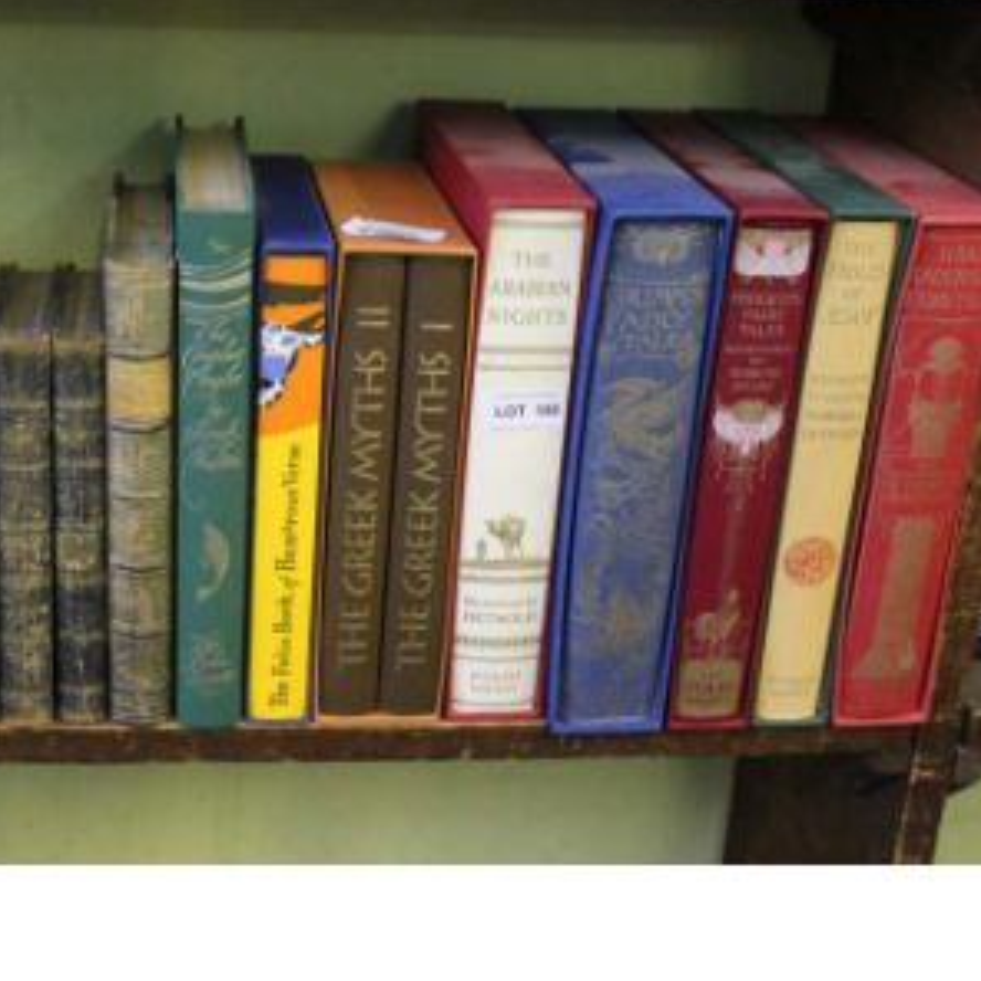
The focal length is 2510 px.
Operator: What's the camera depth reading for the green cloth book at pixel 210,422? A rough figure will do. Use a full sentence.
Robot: Relative to the camera, the green cloth book at pixel 210,422 sits at a depth of 1.17 m.
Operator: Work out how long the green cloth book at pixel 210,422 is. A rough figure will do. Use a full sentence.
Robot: Judging from the image, the green cloth book at pixel 210,422 is about 0.28 m long.
